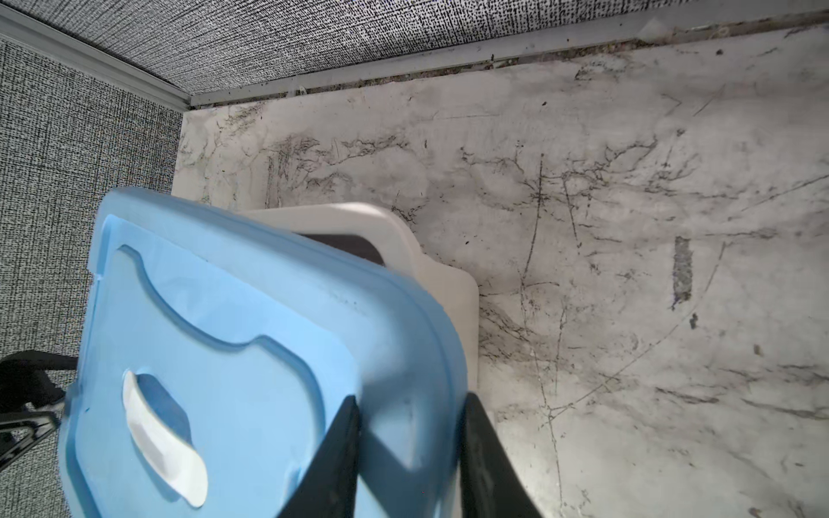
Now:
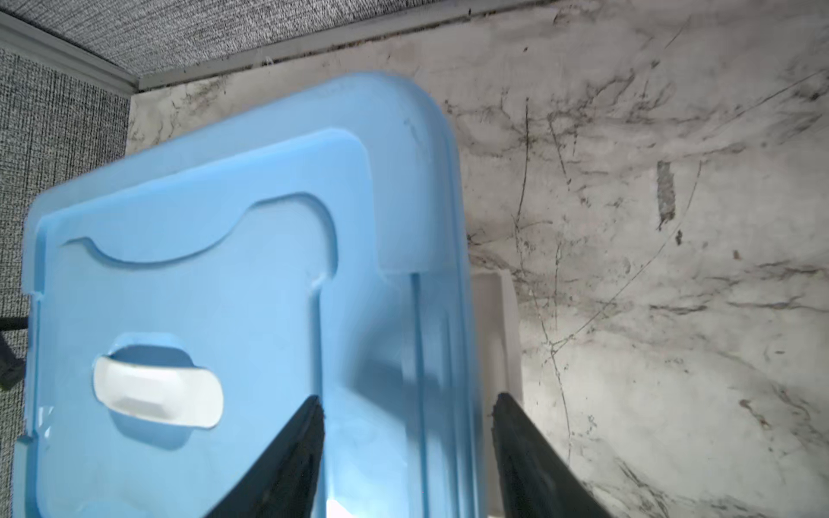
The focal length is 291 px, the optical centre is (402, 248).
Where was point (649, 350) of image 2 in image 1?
[652, 435]
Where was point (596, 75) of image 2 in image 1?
[615, 137]
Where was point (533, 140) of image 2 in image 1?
[545, 198]
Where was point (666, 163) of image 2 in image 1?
[685, 240]
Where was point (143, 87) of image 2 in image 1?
[194, 104]
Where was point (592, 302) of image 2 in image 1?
[595, 374]
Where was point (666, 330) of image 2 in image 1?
[672, 417]
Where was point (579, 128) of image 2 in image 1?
[593, 191]
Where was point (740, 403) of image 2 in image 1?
[749, 510]
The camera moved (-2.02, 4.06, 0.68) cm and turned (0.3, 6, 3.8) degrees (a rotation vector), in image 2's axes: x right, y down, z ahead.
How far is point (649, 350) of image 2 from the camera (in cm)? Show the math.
Same point in image 1: (652, 435)
Lens distortion: small, but non-square pixels can throw off triangulation
Depth by eye ≈ 20.7 cm
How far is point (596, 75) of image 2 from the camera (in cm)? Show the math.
Same point in image 1: (615, 137)
Lens distortion: small, but non-square pixels can throw off triangulation
Depth by eye ≈ 22.8 cm
